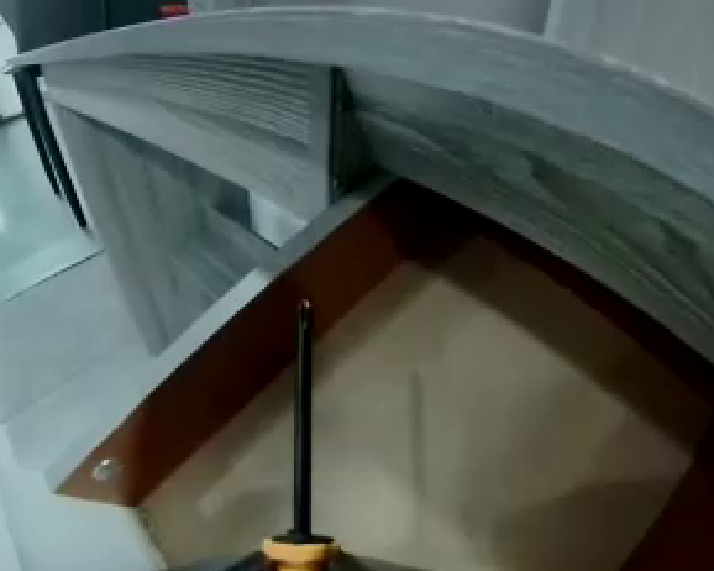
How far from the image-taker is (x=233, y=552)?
130 millimetres

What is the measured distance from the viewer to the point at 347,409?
0.161 m

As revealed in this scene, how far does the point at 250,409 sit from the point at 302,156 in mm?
117

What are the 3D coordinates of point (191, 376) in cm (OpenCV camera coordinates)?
(-6.4, 3.4, 13.3)

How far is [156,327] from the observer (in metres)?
0.815

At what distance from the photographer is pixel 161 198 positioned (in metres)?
0.695

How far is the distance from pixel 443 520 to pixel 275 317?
109 mm

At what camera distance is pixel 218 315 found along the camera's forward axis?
136 mm

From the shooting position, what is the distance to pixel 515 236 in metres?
0.201

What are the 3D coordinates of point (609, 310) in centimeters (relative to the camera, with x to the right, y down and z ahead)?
(12.4, 0.7, 17.1)

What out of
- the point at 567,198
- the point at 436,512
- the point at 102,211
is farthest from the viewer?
the point at 102,211

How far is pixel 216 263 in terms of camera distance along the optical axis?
0.723m

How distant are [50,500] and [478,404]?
18.4cm

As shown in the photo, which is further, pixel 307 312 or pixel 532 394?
pixel 532 394

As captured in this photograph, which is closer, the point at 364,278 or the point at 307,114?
the point at 307,114

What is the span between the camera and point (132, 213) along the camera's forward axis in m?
0.658

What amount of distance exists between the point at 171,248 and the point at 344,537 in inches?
30.12

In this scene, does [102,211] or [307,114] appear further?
[102,211]

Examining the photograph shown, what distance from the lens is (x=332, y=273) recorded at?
0.540ft

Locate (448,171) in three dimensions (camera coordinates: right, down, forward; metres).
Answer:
(0.032, -0.041, 0.135)

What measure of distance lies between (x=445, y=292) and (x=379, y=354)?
47mm

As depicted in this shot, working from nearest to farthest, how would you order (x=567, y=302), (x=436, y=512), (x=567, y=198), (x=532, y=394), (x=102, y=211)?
(x=567, y=198) → (x=436, y=512) → (x=532, y=394) → (x=567, y=302) → (x=102, y=211)

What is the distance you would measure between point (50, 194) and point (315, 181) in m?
1.303
